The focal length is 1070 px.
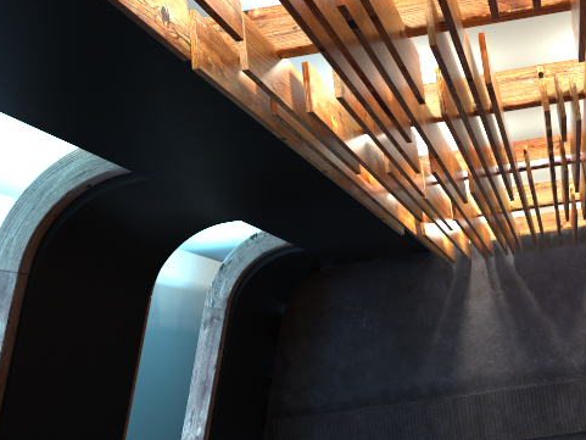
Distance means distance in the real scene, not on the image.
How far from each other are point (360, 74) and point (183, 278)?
26.0ft

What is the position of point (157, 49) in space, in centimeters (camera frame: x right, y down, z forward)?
(-45, -57, 362)

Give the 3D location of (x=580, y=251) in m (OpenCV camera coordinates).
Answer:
(2.64, 0.30, 9.67)

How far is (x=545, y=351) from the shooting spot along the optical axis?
9.64m

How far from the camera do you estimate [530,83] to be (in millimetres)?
5030

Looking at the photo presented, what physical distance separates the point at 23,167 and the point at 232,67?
373 centimetres

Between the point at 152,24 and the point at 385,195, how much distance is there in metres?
3.68

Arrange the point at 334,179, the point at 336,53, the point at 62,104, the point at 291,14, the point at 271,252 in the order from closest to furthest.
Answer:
the point at 291,14 → the point at 336,53 → the point at 62,104 → the point at 334,179 → the point at 271,252

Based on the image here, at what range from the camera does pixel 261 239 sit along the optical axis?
8.73 m

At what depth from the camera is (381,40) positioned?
3691 mm

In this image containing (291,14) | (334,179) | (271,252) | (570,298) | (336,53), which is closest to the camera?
(291,14)

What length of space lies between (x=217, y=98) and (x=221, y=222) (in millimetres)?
2832

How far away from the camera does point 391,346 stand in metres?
10.00

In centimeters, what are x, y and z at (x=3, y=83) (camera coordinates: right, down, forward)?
(-100, -48, 382)

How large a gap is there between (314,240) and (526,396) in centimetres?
274

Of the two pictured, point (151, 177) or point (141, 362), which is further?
point (141, 362)

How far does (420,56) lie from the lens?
569cm

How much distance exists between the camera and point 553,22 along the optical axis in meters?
5.32

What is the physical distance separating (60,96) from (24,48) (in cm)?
54

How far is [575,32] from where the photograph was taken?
366cm

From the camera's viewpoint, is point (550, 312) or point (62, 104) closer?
point (62, 104)

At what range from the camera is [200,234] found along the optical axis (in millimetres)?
10650

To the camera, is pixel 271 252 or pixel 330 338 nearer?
pixel 271 252
